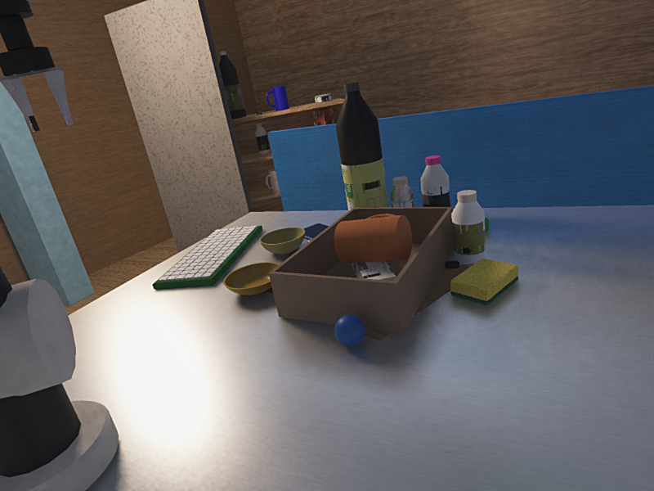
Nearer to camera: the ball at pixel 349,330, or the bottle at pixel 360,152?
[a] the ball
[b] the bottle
a
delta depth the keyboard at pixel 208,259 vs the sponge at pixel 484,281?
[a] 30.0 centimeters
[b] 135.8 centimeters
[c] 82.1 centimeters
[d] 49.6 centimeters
a
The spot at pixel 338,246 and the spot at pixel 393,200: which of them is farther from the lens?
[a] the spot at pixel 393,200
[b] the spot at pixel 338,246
a
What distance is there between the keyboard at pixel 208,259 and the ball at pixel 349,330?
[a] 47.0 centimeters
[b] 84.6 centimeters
a
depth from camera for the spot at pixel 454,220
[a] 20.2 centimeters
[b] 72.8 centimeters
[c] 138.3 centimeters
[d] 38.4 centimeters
b
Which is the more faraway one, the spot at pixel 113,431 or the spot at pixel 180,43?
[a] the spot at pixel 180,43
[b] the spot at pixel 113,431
a
